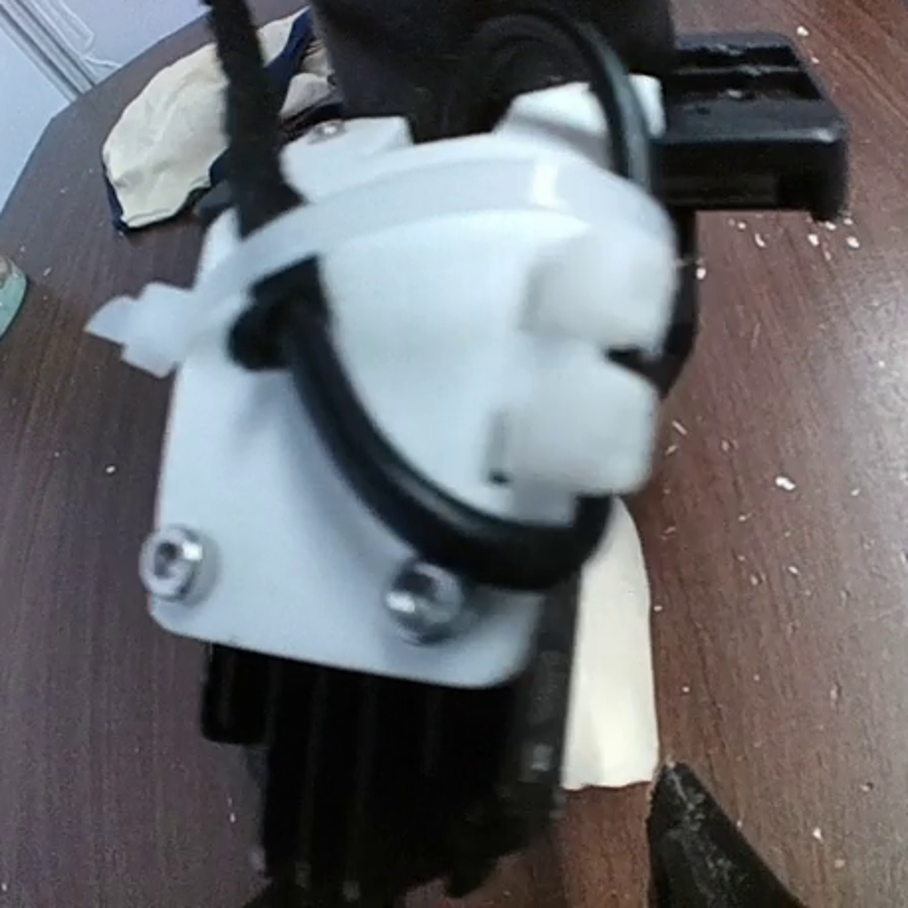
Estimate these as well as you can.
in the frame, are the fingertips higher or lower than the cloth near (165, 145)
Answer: lower
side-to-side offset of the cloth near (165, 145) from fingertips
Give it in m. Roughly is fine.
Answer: 0.22 m to the left
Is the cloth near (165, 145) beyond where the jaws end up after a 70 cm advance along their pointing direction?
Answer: no
